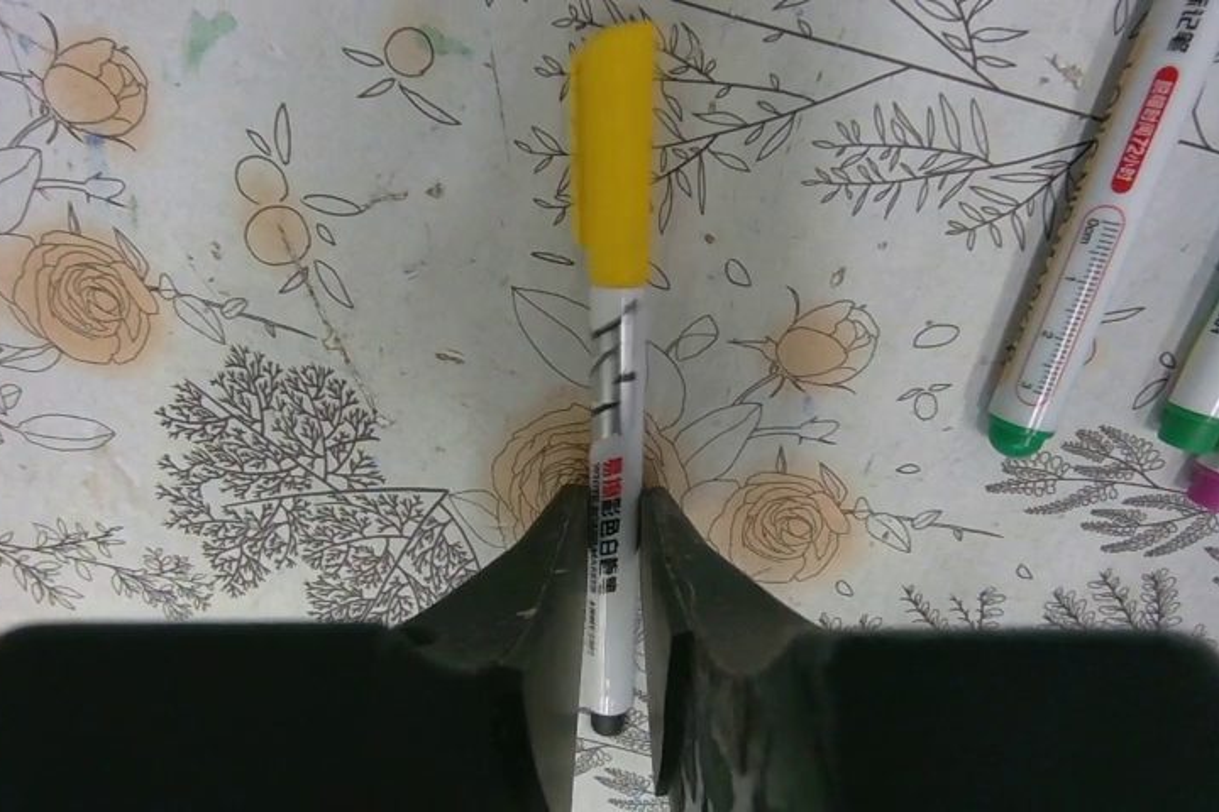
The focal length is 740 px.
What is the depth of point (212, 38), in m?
0.13
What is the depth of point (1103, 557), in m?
0.15
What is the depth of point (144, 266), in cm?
14.0
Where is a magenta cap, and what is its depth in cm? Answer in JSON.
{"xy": [1216, 491], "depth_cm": 13.7}
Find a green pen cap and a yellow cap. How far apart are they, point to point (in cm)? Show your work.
Green pen cap: pixel (1192, 430), depth ≈ 13.3 cm
Yellow cap: pixel (613, 63), depth ≈ 11.9 cm
Offset across the image ≈ 12.2 cm
Depth offset = 13.3 - 11.9 = 1.4 cm
Straight-line distance = sqrt(offset across the image^2 + depth offset^2) = sqrt(12.2^2 + 1.4^2) = 12.3 cm
